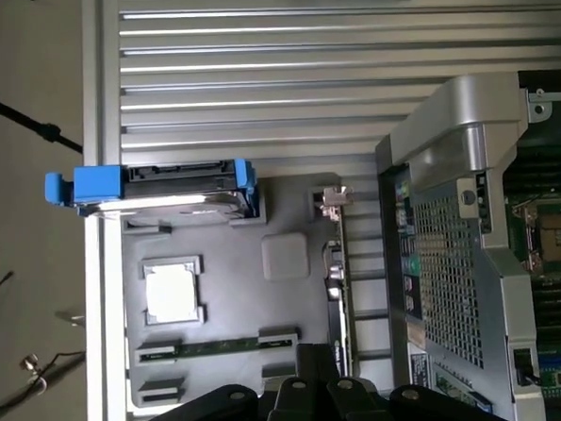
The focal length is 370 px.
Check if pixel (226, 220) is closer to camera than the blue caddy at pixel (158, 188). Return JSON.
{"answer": false}

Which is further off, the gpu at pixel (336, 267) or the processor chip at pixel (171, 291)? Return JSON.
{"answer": "processor chip"}

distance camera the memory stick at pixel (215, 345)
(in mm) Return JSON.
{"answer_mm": 344}

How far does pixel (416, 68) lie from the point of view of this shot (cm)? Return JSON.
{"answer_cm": 39.3}

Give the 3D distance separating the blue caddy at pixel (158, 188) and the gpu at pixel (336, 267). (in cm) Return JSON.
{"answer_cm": 14.6}

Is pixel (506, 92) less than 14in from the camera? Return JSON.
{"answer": true}

